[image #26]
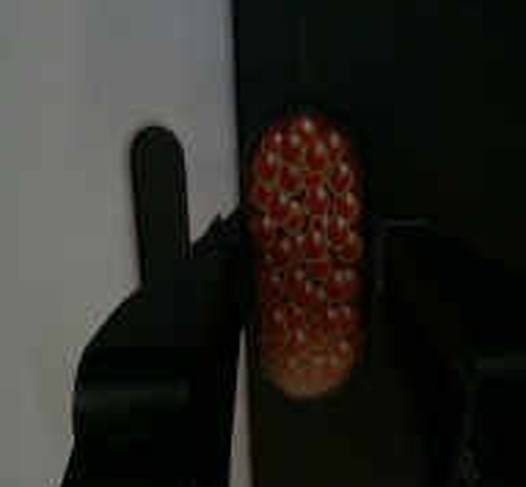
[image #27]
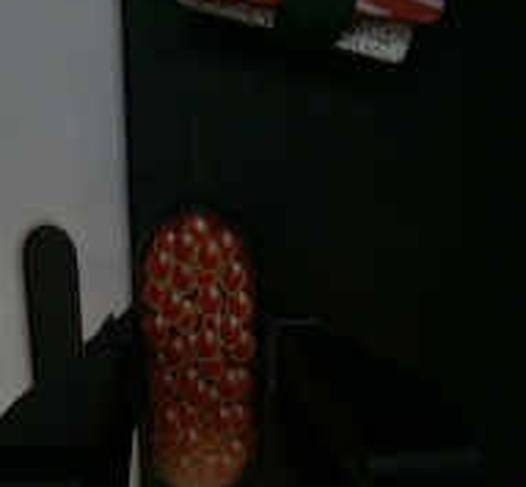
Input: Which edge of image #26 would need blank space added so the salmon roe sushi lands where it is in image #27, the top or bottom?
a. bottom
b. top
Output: b
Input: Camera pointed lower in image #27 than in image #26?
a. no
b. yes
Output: a
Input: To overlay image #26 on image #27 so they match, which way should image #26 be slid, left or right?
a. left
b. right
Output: a
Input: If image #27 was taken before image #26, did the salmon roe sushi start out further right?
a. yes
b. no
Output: b
